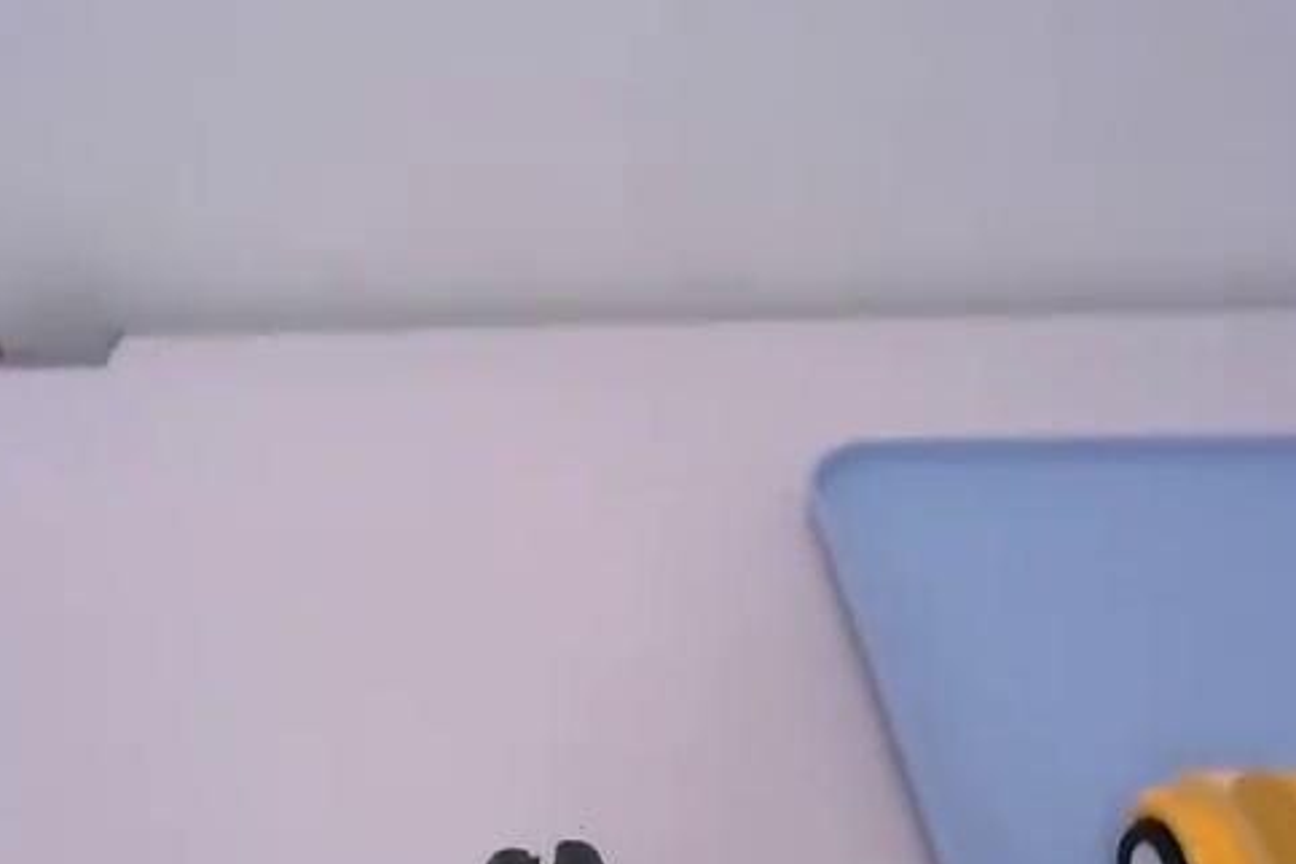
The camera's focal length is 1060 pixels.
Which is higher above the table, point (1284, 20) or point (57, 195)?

Point (1284, 20)

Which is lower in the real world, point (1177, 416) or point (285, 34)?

Point (1177, 416)

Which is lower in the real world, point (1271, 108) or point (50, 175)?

Point (50, 175)

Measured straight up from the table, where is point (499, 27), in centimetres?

14.1 centimeters

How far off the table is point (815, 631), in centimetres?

0.0 centimeters

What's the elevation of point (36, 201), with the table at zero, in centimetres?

6.4 centimeters

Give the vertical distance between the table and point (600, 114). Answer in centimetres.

10.0 centimeters

